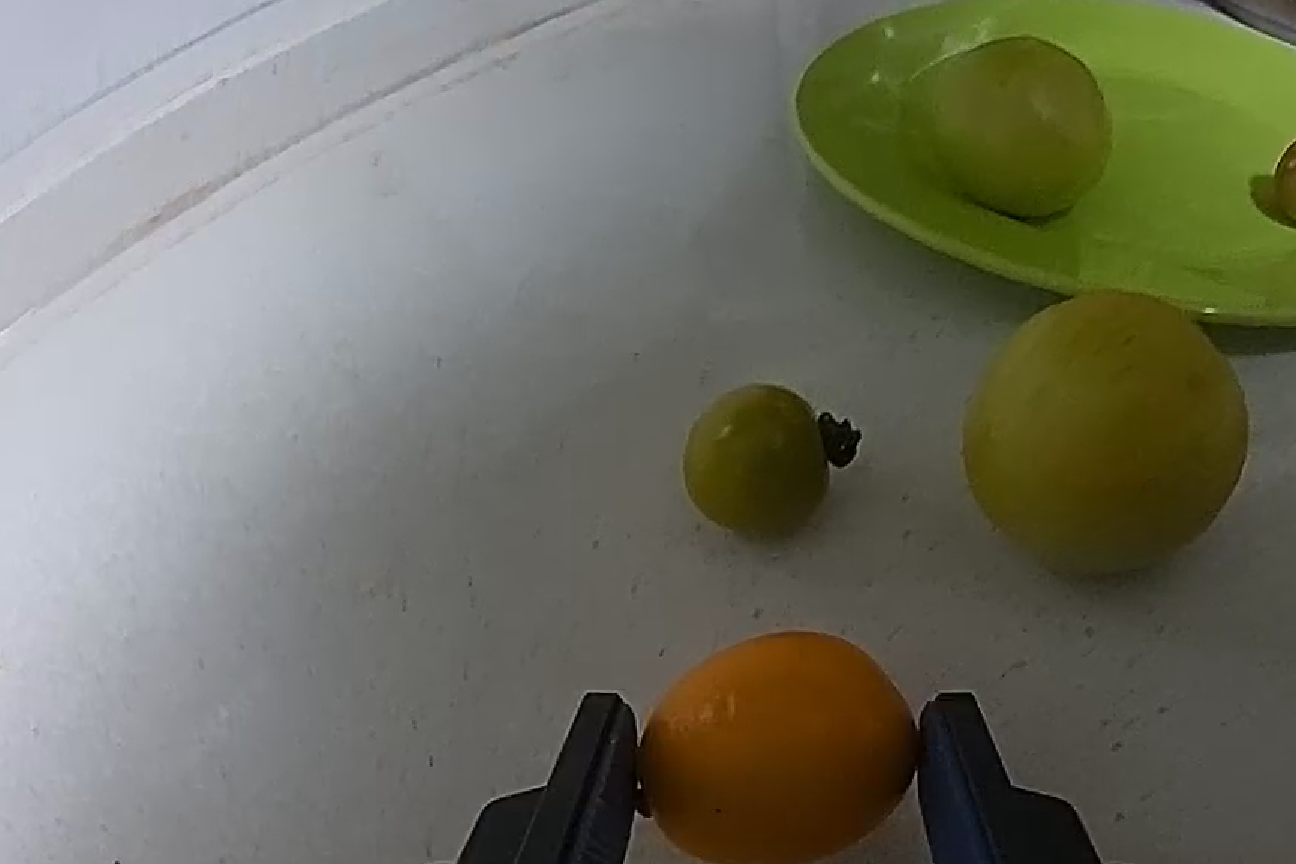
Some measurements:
[request] Which should a helper touch first if told to work through the objects from right to left in this photo, the large green fruit at x=1106, y=417 or the big orange at x=782, y=747?
a: the big orange
b: the large green fruit
[reply] b
[request] Rotate the picture so its left edge becomes the top. Is the big orange at x=782, y=747 now above or below the large green fruit at x=1106, y=417?
a: above
b: below
[reply] a
[request] If a printed copy of the photo were rotated by 180 degrees twice, where would the green plate at x=1206, y=99 be, left or right?
a: left
b: right
[reply] b
[request] Sweeping your eyes across from the left edge, would the green plate at x=1206, y=99 be seen before or after the midpoint?
a: before
b: after
[reply] b
